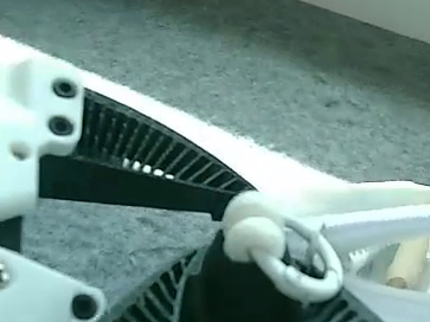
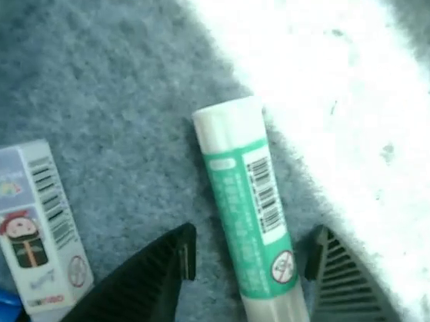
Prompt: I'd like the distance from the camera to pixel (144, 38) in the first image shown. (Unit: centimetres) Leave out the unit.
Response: 48.2

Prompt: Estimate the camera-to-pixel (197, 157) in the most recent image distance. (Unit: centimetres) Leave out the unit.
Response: 11.4

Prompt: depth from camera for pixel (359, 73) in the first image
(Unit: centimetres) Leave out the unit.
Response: 45.6

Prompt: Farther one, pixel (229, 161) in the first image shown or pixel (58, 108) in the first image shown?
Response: pixel (229, 161) in the first image shown

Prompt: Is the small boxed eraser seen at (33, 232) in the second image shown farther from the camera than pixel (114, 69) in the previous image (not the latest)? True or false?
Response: false

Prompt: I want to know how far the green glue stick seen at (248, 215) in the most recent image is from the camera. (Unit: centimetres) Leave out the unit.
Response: 10.0

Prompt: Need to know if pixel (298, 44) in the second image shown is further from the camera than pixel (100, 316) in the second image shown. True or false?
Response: true

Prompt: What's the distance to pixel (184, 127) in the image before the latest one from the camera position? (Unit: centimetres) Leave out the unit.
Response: 40.1

